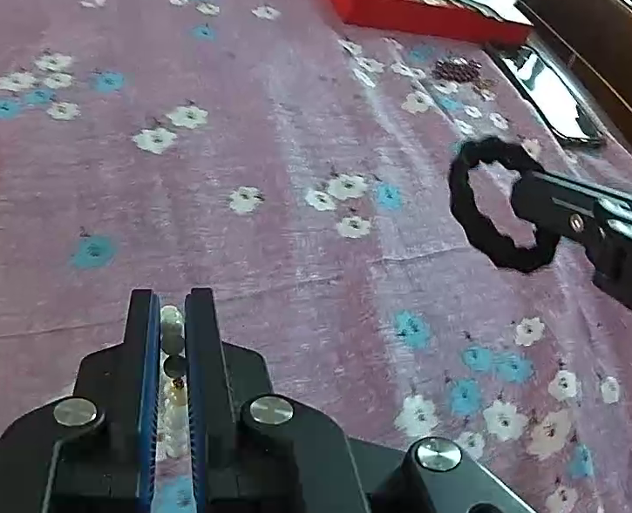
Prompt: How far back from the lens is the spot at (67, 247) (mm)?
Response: 256 millimetres.

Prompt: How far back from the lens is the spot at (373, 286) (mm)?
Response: 297 millimetres.

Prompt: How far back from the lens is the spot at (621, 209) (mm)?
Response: 160 millimetres.

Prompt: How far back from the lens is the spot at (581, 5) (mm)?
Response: 660 millimetres.

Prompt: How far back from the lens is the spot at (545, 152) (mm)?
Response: 421 millimetres.

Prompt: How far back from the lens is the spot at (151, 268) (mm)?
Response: 265 millimetres.

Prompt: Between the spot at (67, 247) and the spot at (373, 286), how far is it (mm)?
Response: 166 millimetres.

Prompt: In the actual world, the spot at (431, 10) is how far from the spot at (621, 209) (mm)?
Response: 406 millimetres.

